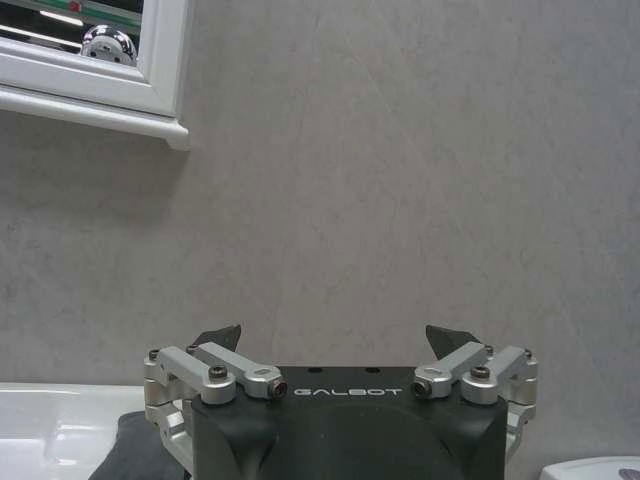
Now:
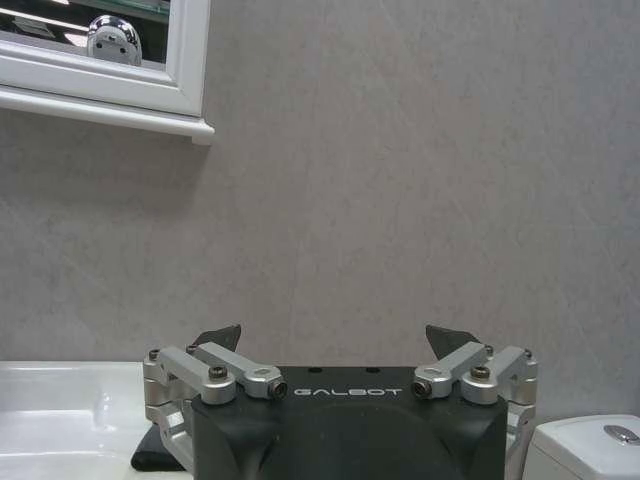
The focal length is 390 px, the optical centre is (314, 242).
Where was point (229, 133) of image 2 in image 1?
[211, 139]
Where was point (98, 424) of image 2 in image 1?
[48, 457]
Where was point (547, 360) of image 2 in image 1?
[554, 393]
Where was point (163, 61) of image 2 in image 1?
[137, 57]
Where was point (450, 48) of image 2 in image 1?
[449, 57]
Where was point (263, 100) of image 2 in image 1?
[248, 105]
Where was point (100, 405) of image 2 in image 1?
[53, 434]
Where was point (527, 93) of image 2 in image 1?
[531, 106]
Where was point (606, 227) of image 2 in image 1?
[616, 250]
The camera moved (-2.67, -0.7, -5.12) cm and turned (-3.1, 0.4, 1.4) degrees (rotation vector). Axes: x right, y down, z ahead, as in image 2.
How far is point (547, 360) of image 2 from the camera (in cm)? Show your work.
Same point in image 1: (554, 393)
Lens distortion: small
Without the rotation = (554, 393) rotated by (3.1, -0.4, -1.4) degrees = (549, 363)
Parallax in y = 363 − 360 = 3 px, too small to triangulate
Depth ≈ 85.7 cm
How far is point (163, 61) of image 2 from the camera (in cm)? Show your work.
Same point in image 1: (137, 57)
Lens distortion: small
Without the rotation = (137, 57) rotated by (3.1, -0.4, -1.4) degrees = (124, 34)
Parallax in x = 124 − 163 = -39 px
Pixels from centre = 124 − 314 = -190 px
Depth = (focal length × move right − pixels from centre × move ahead) ÷ parallax = (390 × (-2.67) − (-190) × (-5.12)) ÷ (-39) = (-1041.3 − 972.8) ÷ (-39) = -2014.1 ÷ (-39) = 51.6 cm
